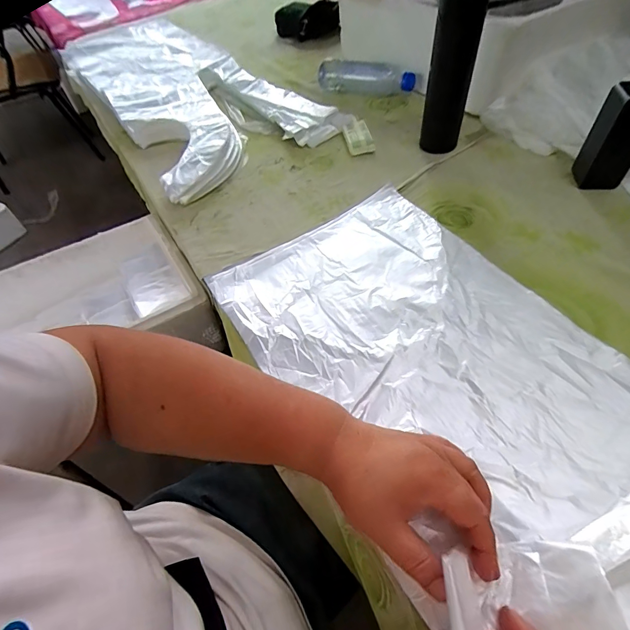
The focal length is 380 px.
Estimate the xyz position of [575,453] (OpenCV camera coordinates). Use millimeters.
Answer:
(229, 121, 334)

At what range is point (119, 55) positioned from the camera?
3.454ft

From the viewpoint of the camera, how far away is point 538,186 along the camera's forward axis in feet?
1.90

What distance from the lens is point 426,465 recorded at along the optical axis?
27.8 centimetres

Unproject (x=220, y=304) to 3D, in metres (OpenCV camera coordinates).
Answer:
(-0.119, -0.014, 0.478)

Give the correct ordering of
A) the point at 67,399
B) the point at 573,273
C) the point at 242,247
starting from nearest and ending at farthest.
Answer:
1. the point at 67,399
2. the point at 573,273
3. the point at 242,247

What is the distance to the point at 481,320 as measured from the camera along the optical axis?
42.5cm

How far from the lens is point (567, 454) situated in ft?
1.10

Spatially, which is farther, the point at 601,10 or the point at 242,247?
the point at 601,10

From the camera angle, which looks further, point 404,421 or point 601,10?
point 601,10

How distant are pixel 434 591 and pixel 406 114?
762 millimetres

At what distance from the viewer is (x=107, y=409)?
0.986ft

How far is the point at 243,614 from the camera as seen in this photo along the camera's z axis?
306mm

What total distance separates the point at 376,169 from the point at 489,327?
35.3 centimetres

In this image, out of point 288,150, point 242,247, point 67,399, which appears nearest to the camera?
point 67,399

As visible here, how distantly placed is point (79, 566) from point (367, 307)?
1.131 ft

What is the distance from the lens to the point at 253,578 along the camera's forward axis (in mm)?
352

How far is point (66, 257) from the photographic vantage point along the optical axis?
0.66m

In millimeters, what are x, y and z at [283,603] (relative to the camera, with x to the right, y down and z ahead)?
(-29, 265, 350)

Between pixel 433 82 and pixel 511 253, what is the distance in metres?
0.30

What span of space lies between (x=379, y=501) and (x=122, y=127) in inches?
34.51

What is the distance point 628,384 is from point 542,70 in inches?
21.34
